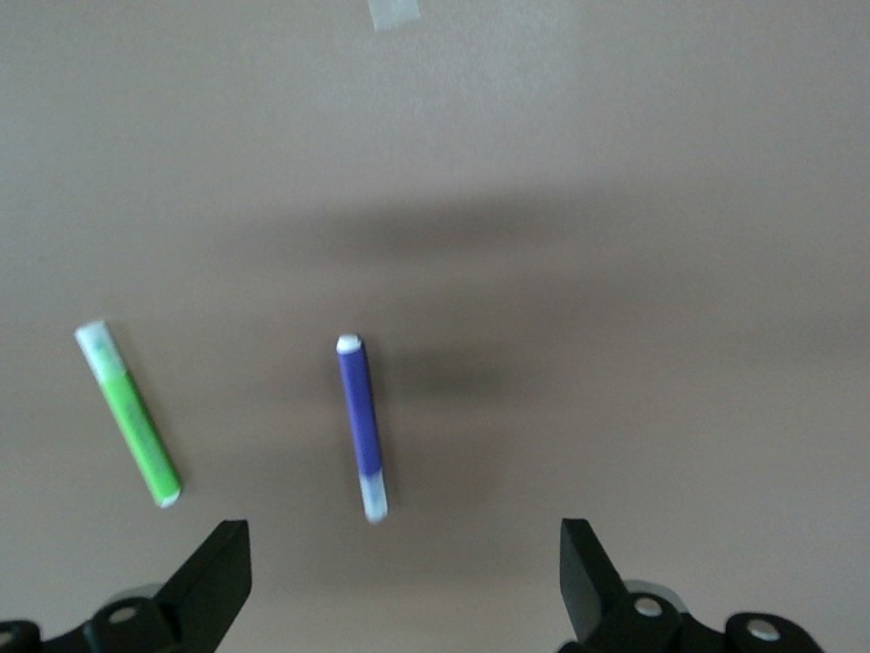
Input: What's the camera's distance to the green pen at 95,339?
Output: 32.1 centimetres
Input: What's the biggest dimension of the green pen at 95,339?
Output: 13.4 centimetres
